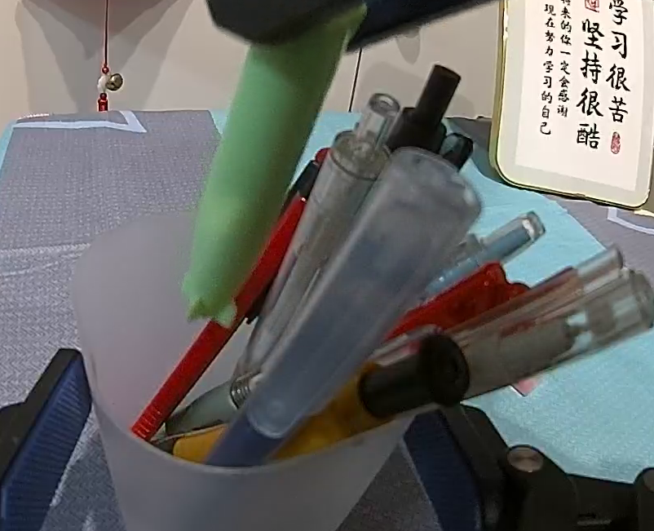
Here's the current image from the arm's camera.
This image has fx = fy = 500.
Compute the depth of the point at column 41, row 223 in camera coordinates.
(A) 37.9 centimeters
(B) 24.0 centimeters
B
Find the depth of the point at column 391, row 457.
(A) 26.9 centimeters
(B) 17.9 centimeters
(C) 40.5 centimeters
B
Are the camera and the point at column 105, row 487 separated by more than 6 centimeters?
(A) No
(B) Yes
B
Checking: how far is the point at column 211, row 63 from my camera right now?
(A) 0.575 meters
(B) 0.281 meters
A
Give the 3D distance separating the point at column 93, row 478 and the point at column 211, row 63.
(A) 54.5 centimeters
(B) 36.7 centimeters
A
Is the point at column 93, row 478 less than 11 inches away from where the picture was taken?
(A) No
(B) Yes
B
